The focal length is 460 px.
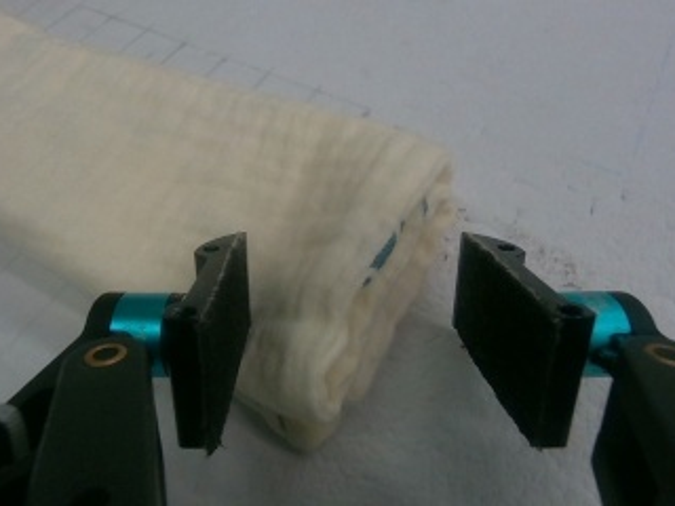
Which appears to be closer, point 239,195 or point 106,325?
point 106,325

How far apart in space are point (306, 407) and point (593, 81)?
0.141 meters

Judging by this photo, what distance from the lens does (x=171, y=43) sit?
16.8 centimetres

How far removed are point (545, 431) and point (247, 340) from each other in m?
0.051

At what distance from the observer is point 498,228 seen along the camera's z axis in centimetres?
12.4

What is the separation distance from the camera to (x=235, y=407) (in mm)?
100

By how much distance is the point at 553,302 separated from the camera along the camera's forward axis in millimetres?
69

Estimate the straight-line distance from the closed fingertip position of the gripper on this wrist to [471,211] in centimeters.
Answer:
4.2

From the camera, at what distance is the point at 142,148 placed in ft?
0.384

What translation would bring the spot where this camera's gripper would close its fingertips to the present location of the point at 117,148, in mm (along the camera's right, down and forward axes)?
(-60, -34, 6)

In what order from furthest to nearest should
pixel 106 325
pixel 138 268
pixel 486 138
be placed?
pixel 486 138 > pixel 138 268 > pixel 106 325

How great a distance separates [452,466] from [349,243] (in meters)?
0.050

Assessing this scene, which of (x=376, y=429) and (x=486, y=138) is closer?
(x=376, y=429)

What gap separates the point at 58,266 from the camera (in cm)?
10.7

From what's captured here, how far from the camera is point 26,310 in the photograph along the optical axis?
112mm

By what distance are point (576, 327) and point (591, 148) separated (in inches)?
3.67

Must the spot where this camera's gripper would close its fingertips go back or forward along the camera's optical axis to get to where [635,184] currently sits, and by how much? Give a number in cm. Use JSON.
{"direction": "forward", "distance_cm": 1.8}

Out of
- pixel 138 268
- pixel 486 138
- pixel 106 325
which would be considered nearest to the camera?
pixel 106 325

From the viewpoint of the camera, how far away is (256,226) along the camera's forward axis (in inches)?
3.94

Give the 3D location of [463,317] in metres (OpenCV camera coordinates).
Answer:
(0.027, 0.014, 0.100)

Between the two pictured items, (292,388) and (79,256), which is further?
(79,256)

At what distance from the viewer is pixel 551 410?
0.067 m

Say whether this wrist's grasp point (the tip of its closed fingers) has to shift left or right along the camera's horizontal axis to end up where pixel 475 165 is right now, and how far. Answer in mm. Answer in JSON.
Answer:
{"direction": "right", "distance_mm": 39}

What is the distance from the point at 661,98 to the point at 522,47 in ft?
0.149

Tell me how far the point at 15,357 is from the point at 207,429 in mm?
73

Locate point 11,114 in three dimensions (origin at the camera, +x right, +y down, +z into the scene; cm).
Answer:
(-10.2, -4.3, 13.6)

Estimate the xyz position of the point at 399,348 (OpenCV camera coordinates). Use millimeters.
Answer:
(14, 22, 107)
